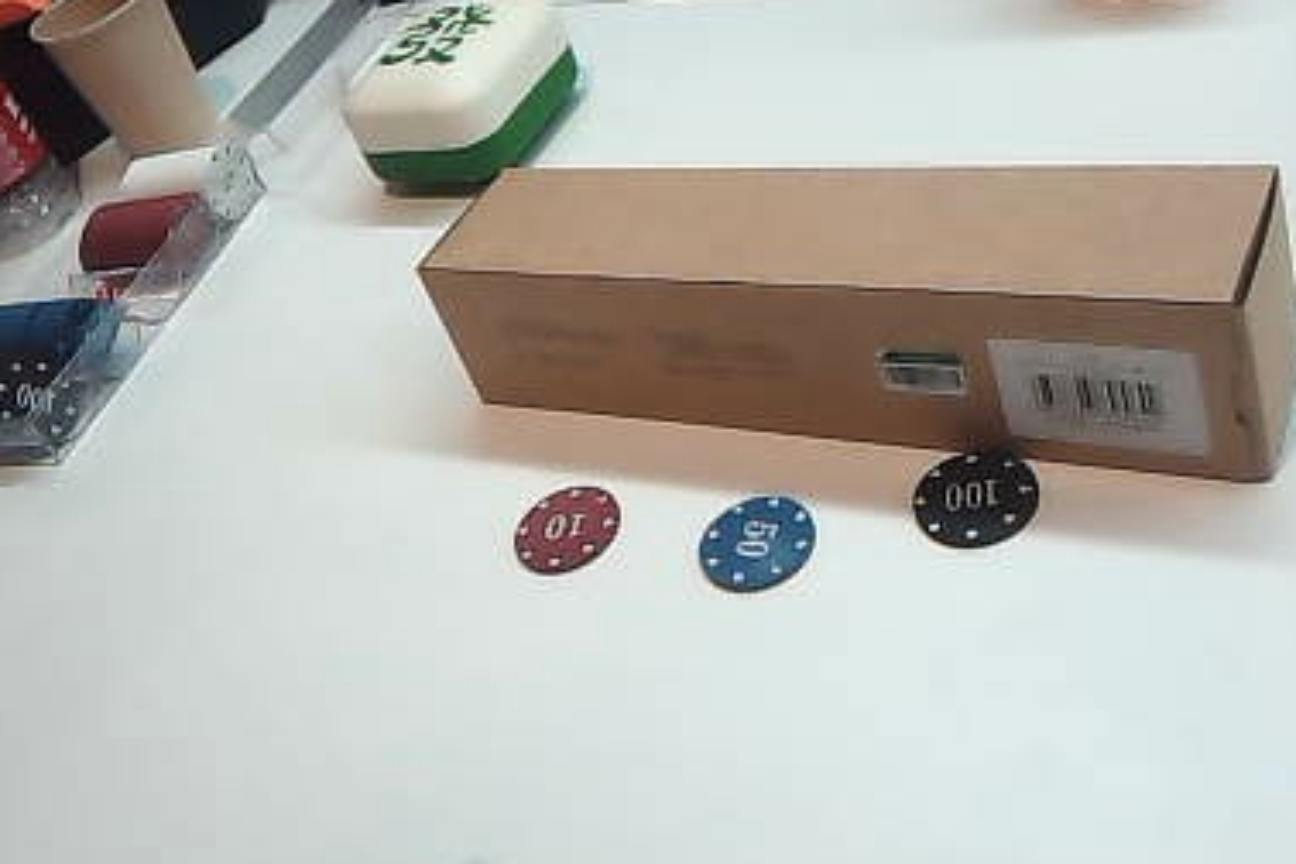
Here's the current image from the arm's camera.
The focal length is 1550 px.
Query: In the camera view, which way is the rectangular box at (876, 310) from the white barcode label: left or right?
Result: left
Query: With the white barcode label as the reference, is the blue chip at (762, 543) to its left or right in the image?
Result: left
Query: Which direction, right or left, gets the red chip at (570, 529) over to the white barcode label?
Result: right
